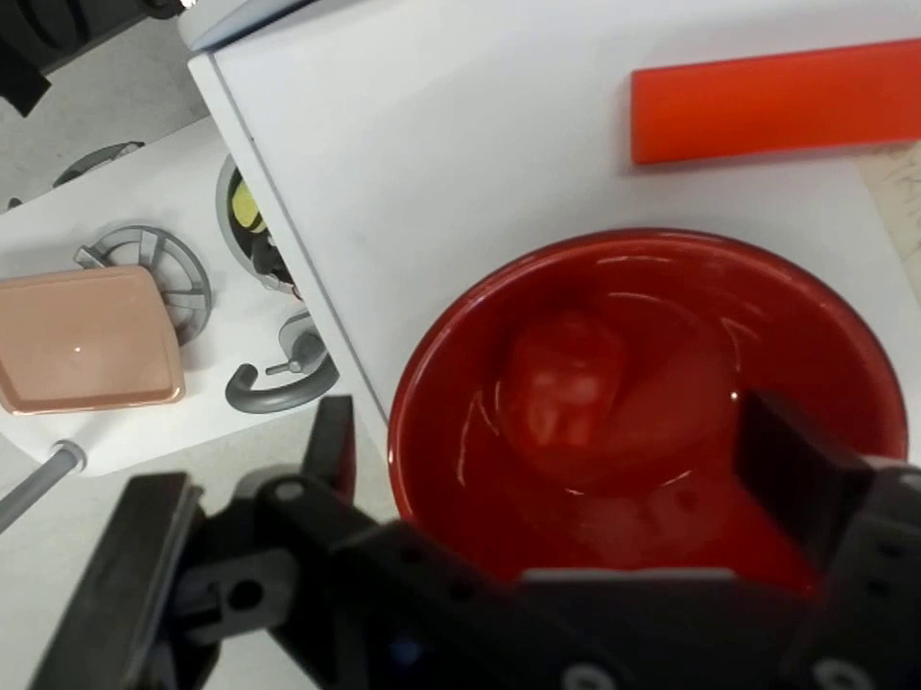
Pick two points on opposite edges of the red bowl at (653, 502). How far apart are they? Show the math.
True size ≈ 15.0 cm
Edges: (394, 396), (906, 419)
Size in pixels = √((906 - 394)² + (419 - 396)²) = 513 px
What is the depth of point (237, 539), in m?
0.11
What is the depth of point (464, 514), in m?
0.27
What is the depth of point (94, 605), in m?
0.09
